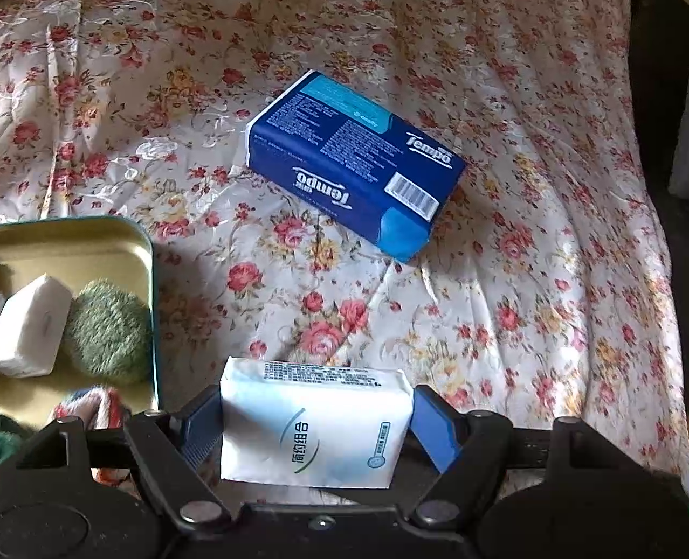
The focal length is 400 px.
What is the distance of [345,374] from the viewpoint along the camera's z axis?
141 mm

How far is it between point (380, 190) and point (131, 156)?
215 mm

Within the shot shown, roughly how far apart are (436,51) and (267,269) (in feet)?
1.459

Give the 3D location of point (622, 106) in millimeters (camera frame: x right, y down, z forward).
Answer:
(574, -359, 623)

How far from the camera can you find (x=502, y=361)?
1.022ft

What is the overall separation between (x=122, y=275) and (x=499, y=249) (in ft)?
1.068

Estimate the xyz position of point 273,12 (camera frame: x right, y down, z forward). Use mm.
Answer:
(-83, -336, 418)

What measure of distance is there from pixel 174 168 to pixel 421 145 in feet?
0.668

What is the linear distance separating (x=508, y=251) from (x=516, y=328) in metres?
0.081

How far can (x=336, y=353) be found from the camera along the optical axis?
0.291 meters

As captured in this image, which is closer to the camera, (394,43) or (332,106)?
(332,106)

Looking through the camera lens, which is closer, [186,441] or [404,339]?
[186,441]

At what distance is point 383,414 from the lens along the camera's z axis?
0.134 m

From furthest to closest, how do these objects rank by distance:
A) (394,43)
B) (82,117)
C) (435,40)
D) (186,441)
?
(435,40)
(394,43)
(82,117)
(186,441)

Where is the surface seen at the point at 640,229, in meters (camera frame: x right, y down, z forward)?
(0.450, -0.081, 0.488)

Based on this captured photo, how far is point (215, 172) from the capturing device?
31.7 centimetres

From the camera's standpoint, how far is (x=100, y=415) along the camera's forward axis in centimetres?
16.3

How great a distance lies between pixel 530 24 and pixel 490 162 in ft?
1.441

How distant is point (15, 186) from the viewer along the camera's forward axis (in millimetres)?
258

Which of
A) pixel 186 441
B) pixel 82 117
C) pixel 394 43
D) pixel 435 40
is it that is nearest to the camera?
pixel 186 441

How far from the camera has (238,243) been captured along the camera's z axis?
0.299 metres

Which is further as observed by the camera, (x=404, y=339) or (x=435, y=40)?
(x=435, y=40)

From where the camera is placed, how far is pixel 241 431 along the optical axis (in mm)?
131
